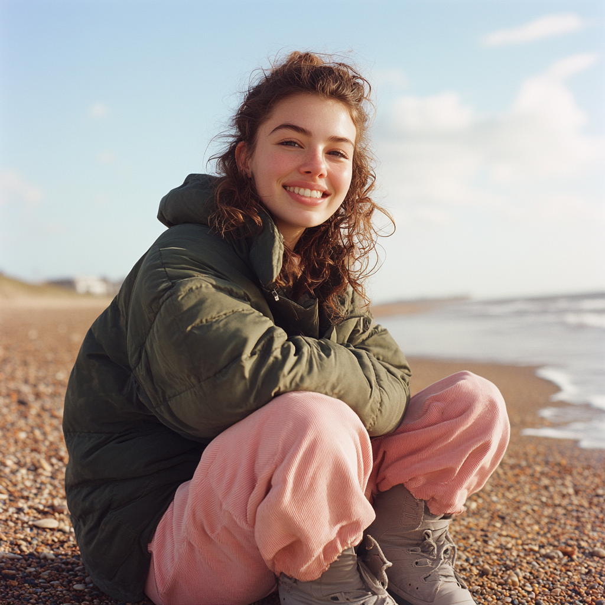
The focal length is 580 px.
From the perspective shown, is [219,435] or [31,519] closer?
[219,435]

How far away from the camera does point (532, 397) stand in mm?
7398

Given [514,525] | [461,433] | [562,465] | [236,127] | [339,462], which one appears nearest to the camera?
[339,462]

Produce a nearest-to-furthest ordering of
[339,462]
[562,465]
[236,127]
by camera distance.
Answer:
[339,462], [236,127], [562,465]

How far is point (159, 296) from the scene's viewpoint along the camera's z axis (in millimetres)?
1862

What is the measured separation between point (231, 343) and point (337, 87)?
132 centimetres

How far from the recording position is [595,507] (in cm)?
389

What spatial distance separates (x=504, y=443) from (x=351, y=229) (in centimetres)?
121

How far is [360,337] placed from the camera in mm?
2463

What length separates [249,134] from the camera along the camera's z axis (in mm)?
2586

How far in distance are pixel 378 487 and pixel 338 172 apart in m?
1.32

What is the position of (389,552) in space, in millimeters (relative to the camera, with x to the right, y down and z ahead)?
(335, 968, 2230)

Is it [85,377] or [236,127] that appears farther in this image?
[236,127]

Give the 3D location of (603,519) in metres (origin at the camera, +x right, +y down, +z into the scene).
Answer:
(1.92, 1.39, 3.68)

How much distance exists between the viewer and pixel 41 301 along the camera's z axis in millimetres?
49188

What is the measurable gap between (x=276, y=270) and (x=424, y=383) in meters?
6.87

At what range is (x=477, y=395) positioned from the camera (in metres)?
2.17

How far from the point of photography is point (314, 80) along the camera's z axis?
8.10 ft

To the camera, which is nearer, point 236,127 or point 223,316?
point 223,316

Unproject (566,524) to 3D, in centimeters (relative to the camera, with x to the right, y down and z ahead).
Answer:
(162, 137, 354)

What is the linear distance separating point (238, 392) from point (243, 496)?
33 centimetres

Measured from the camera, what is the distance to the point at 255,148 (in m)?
2.54

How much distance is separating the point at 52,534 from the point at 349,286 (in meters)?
1.98
